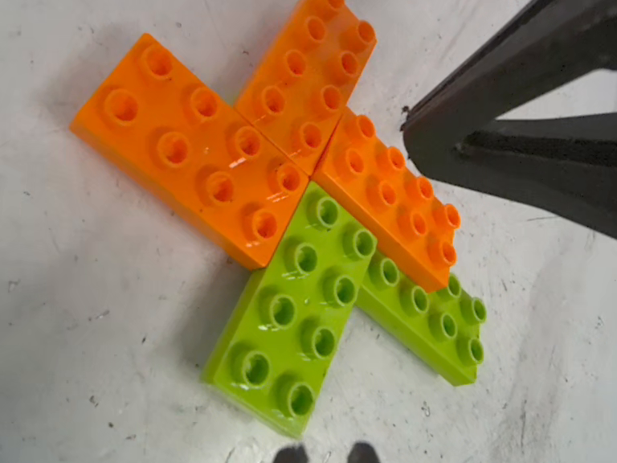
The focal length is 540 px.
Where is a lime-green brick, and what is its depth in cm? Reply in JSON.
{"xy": [275, 350], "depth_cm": 14.8}
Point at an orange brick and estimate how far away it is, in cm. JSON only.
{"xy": [152, 120], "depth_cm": 14.1}
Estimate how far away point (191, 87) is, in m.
0.15
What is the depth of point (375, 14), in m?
0.23
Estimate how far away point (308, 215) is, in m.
0.16
